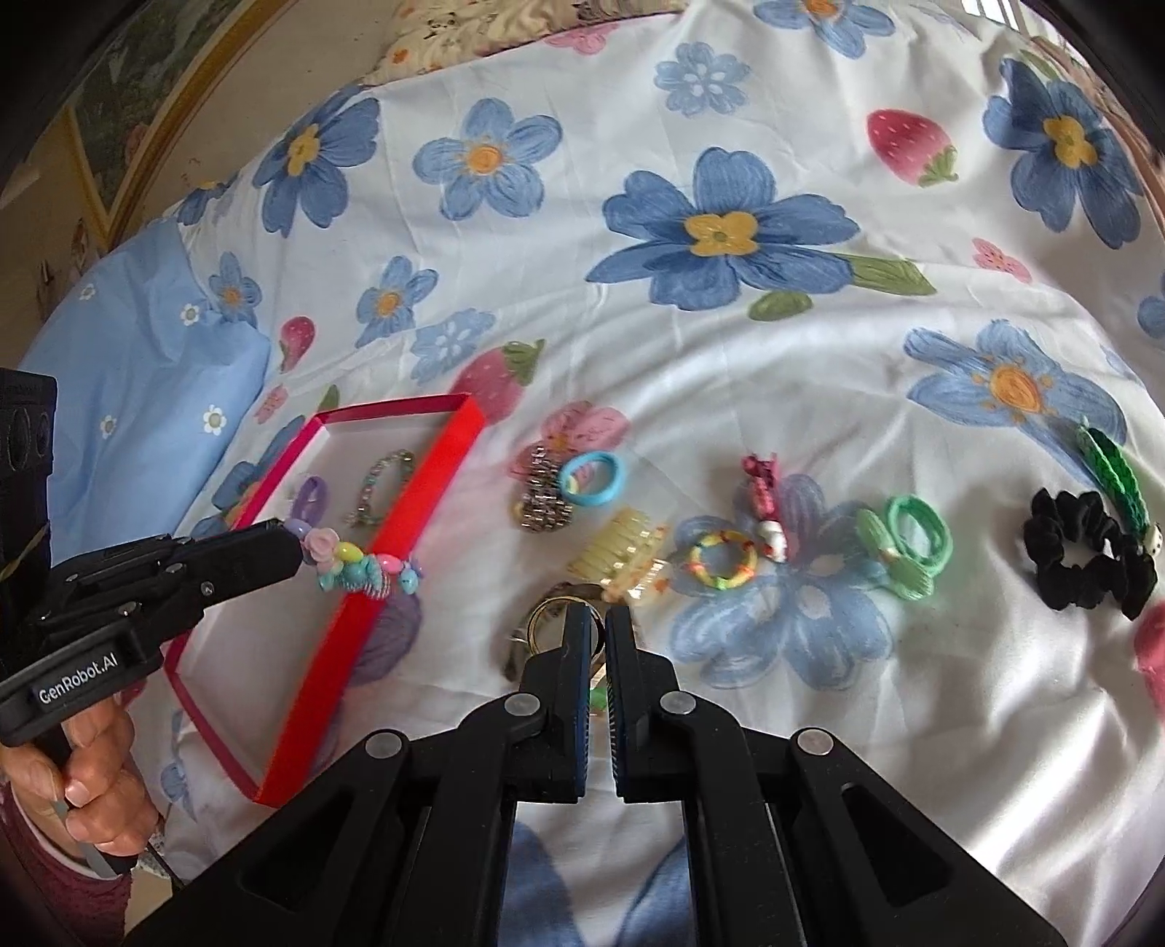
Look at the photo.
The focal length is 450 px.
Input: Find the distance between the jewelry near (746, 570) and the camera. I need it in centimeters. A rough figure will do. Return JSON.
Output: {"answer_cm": 18}
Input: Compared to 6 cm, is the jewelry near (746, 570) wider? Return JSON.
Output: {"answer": false}
